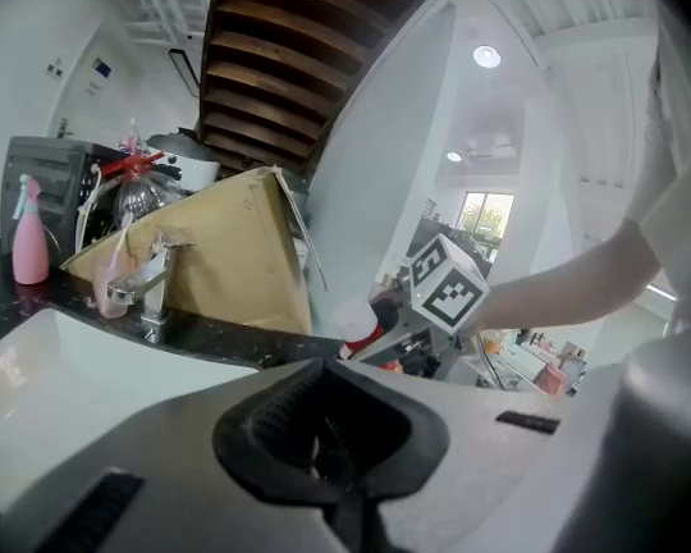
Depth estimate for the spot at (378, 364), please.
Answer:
9.5 in
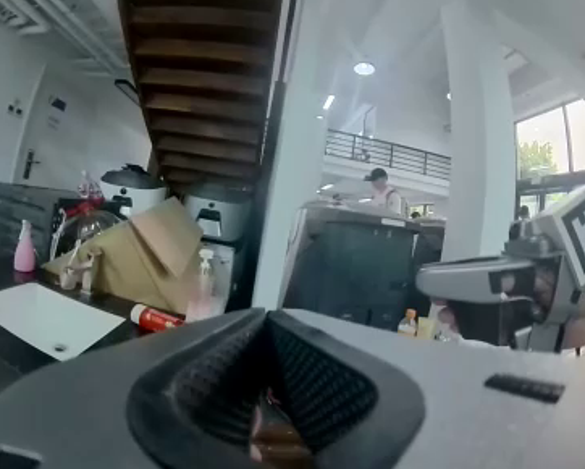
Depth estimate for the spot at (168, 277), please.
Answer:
33.4 in
